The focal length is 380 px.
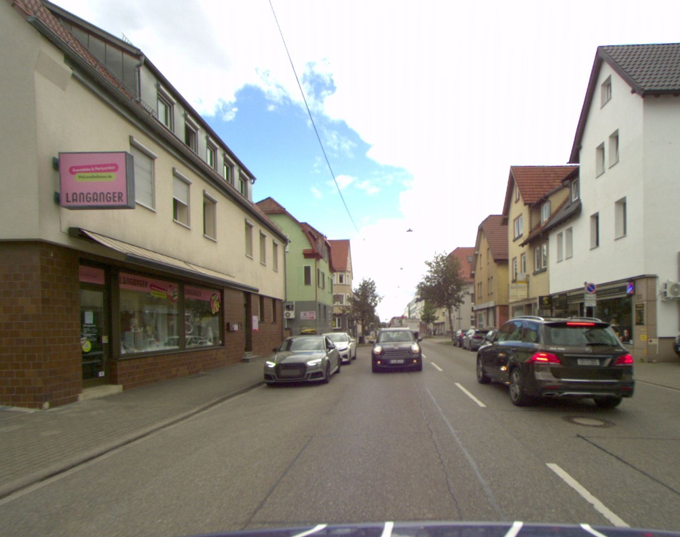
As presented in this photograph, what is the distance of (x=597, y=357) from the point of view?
4.95m

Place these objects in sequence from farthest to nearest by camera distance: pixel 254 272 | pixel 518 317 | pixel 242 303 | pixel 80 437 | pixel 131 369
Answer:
pixel 518 317 → pixel 254 272 → pixel 242 303 → pixel 131 369 → pixel 80 437

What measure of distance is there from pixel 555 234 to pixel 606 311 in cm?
595

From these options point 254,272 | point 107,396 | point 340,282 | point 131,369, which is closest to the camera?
point 107,396

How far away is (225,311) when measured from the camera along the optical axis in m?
15.3

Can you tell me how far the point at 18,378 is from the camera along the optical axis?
7.55 metres

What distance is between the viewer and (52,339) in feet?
25.9

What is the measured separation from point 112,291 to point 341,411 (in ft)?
20.2

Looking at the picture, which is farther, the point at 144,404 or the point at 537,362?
the point at 144,404

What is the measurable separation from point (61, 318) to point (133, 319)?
449 centimetres

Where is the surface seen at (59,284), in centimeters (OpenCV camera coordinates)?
(-531, 40, 824)

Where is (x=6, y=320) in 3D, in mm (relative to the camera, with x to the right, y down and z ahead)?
(-5927, 1016, 7737)

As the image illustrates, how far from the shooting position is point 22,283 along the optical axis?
7763mm

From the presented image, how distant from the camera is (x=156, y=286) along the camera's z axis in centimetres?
1144

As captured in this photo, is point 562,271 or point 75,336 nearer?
point 75,336

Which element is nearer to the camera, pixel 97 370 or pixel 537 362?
pixel 537 362

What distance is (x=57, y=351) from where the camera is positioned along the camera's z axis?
7.97 m

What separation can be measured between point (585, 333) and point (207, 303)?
480 inches

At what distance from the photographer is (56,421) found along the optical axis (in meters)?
7.23

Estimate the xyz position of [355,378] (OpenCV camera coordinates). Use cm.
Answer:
(58, 367, 1234)

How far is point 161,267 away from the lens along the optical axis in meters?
9.66

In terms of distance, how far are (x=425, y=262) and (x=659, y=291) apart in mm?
25022

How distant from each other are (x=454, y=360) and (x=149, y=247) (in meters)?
12.6
